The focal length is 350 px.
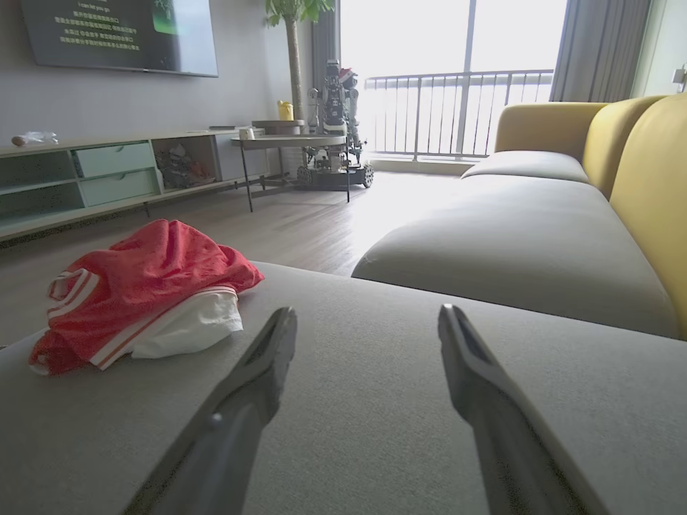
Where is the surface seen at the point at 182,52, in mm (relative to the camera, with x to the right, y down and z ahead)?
(-1095, -1399, 2433)

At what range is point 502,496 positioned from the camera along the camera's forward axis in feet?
0.202

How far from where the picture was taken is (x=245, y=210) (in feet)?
8.177

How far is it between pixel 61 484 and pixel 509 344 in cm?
38.8

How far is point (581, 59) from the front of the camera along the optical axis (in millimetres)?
2712

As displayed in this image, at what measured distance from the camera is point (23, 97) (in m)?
1.816

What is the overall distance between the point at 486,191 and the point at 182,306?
3.352 ft

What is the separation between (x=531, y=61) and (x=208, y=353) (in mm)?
3661

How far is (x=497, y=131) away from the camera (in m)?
2.485

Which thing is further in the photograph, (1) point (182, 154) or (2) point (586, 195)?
(1) point (182, 154)

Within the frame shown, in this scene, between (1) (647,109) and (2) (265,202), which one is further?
(2) (265,202)

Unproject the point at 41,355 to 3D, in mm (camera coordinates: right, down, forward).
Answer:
(-285, 92, 337)

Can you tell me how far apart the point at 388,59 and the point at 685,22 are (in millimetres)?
2472

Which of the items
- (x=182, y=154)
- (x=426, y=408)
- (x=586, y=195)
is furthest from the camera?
(x=182, y=154)

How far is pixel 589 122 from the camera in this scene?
207.9 cm

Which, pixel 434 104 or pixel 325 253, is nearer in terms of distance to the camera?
pixel 325 253

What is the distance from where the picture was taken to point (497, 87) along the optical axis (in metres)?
3.199

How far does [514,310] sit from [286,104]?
3.039m

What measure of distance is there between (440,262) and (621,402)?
0.401m

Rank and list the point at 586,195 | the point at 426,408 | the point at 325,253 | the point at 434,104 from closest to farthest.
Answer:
the point at 426,408, the point at 586,195, the point at 325,253, the point at 434,104

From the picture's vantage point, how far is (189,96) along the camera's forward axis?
2.633 m

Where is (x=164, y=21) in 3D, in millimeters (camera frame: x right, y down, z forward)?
(-1156, -1526, 2286)

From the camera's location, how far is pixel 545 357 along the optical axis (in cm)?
32.9
